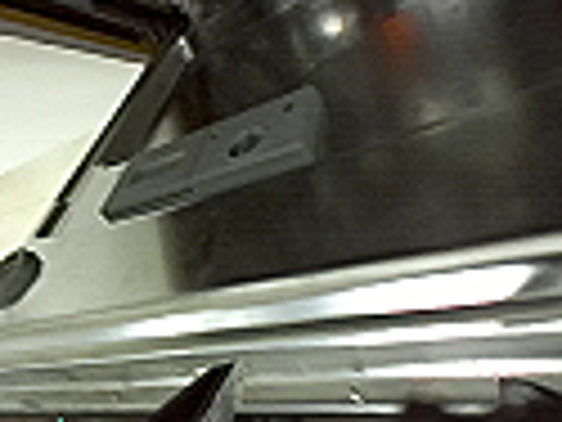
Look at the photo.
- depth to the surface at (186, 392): 105 mm
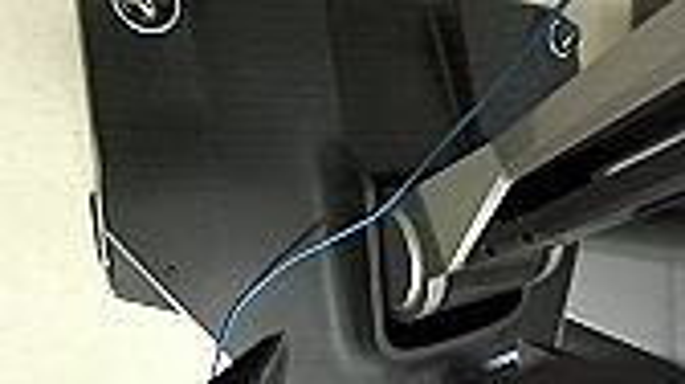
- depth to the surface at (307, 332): 353 mm
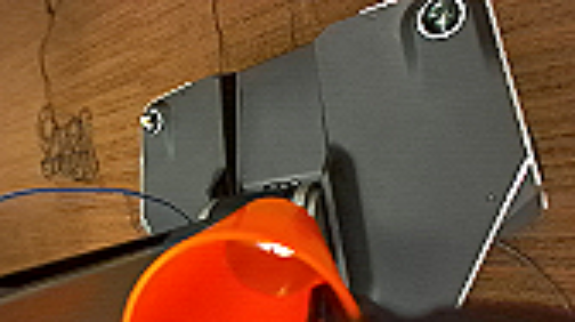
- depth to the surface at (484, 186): 357 mm
